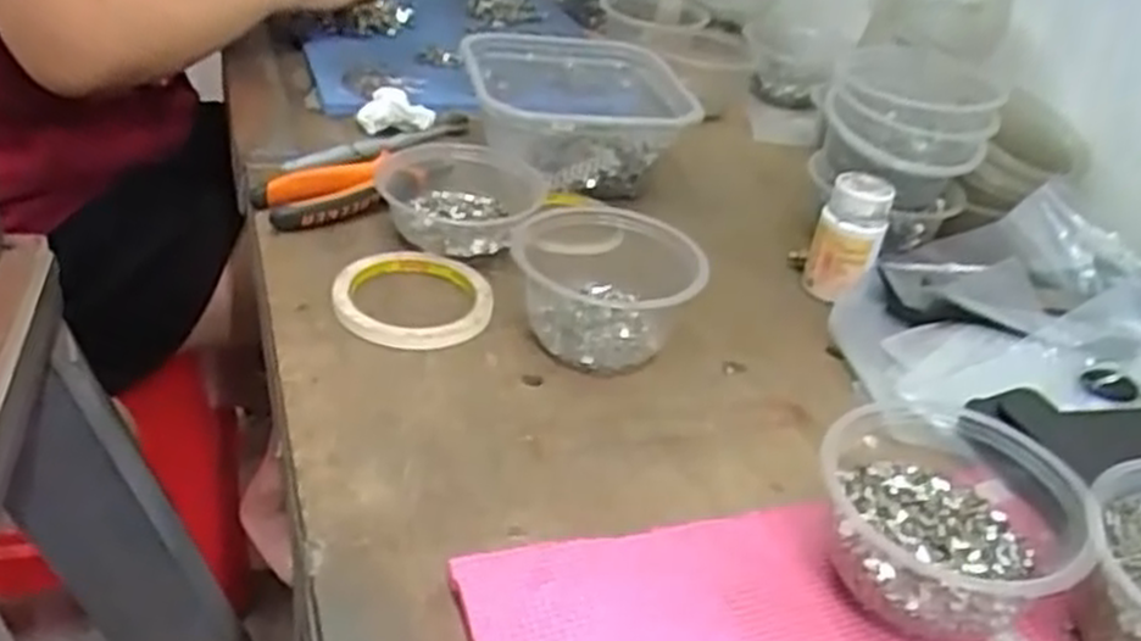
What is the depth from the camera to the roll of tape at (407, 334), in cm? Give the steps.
Edge pixels: (330, 298), (493, 298)
Real size across the view ≈ 10.2 cm
Size in the image = 493 - 330 = 163 px
Focal length ≈ 970 px
Distance = focal length * real size / size in the image = 970 * 10.2 / 163 = 60.7 cm
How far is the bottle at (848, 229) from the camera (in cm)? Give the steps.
Edge pixels: (868, 173), (825, 302)
Real size across the view ≈ 9.4 cm
Size in the image = sqrt((868 - 825)^2 + (302 - 173)^2) = 136 px
Distance = focal length * real size / size in the image = 970 * 9.4 / 136 = 67.0 cm
